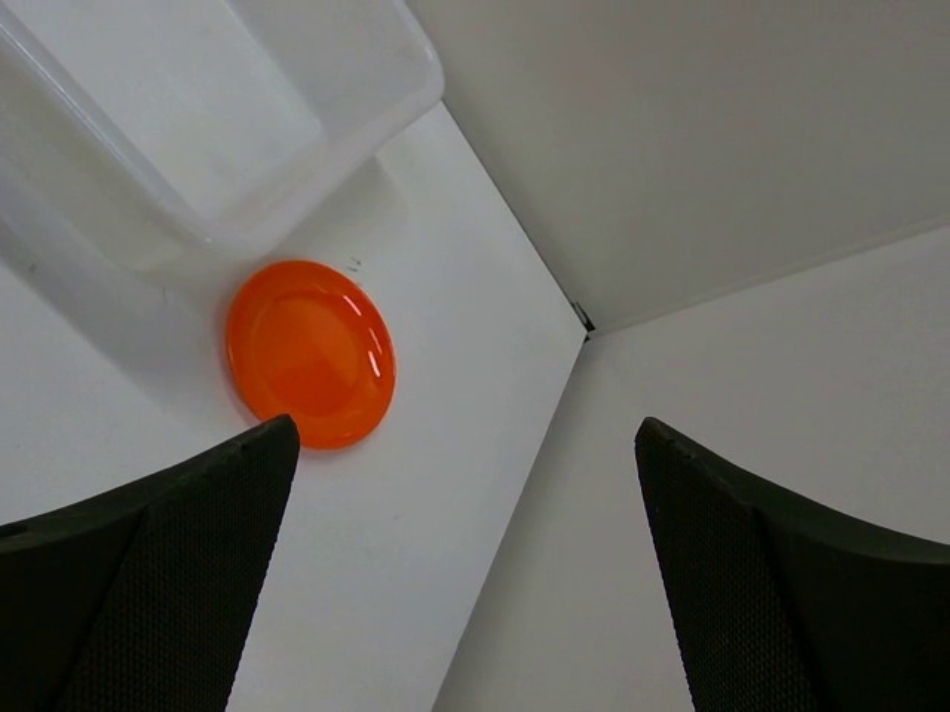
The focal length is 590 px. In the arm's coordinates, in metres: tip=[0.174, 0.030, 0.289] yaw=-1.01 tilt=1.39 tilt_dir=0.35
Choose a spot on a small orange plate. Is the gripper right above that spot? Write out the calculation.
Small orange plate: at (312, 356)
Spot straight below the gripper: (100, 523)
Error right in the image ~ 0.116 m
Error up in the image ~ 0.139 m
Image right, in the arm's axes = (cos(yaw), sin(yaw)) = (cos(-1.01), sin(-1.01)) = (0.532, -0.847)
Image up, in the arm's axes = (-sin(yaw), cos(yaw)) = (0.847, 0.532)
Move = error right * image right + error up * image up = 0.116 * (0.532, -0.847) + 0.139 * (0.847, 0.532) = (0.179, -0.024) m
New position = tip + move = (0.174, 0.030) + (0.179, -0.024) = (0.353, 0.006) m
Length of the move = sqrt(0.179**2 + (-0.024)**2) = 0.181 m
Lined up (within 0.02 m)? 0.181 >= 0.02, so no
